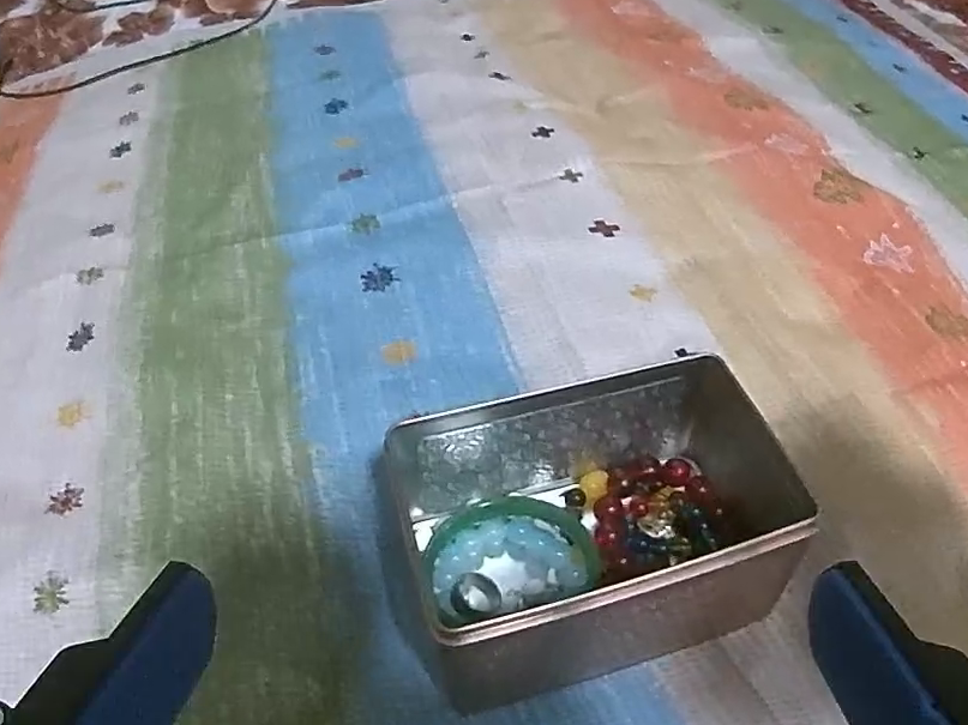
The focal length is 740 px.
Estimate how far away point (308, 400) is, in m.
0.363
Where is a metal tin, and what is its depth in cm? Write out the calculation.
Position in the image: (528, 445)
Opposite edges: (566, 386), (632, 664)
Size in pixels = √((632 - 566)² + (664 - 386)²) = 286 px
Physical size ≈ 11.1 cm
Distance from the camera = focal length · physical size / size in pixels = 740 · 11.1 / 286 = 28.7 cm
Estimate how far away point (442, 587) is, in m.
0.288
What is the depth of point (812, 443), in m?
0.341
